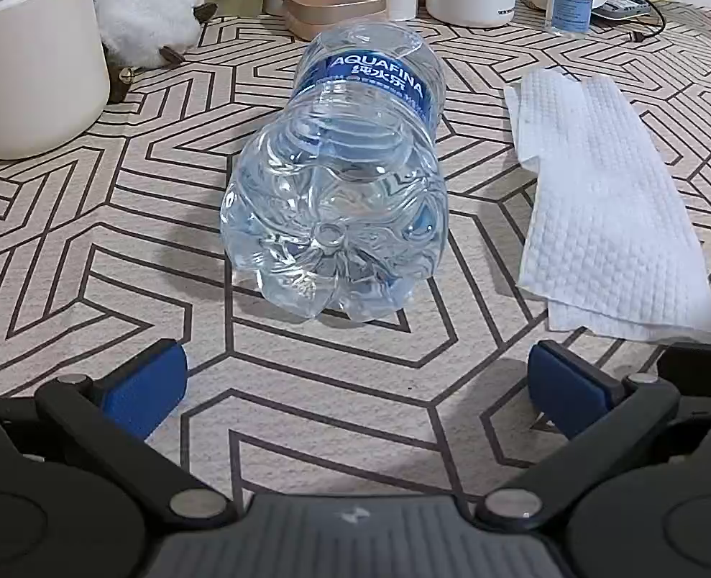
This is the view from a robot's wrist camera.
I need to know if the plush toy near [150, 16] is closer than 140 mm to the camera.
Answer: no
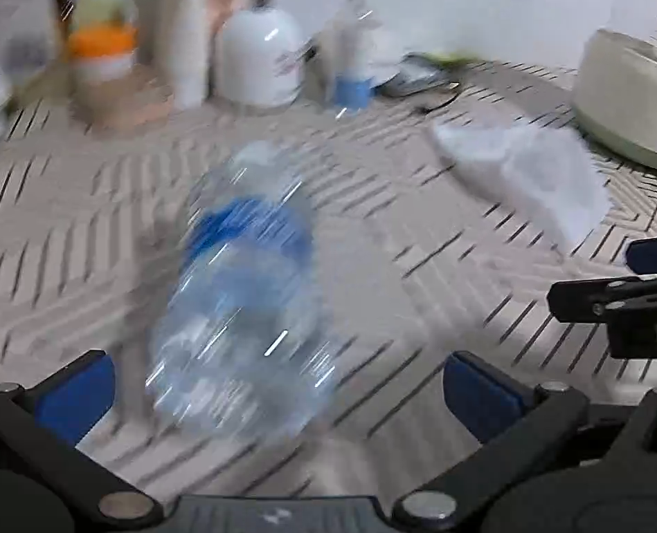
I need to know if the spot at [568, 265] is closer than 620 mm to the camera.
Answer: yes
